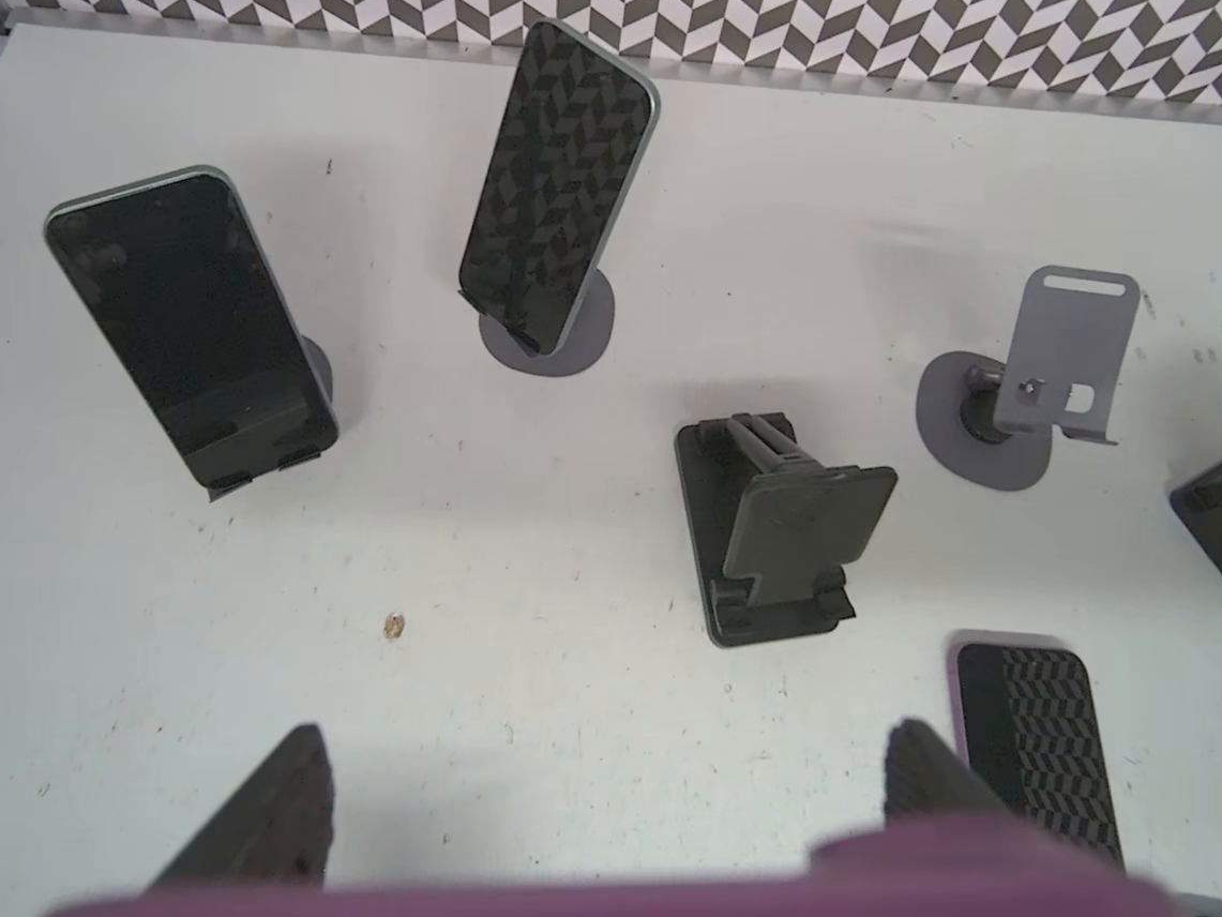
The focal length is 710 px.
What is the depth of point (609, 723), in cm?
35.9
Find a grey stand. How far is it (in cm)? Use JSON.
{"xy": [1080, 345], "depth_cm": 37.5}
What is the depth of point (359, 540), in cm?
38.6
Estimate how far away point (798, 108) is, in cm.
53.7
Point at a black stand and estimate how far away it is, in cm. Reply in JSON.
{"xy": [780, 515], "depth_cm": 31.7}
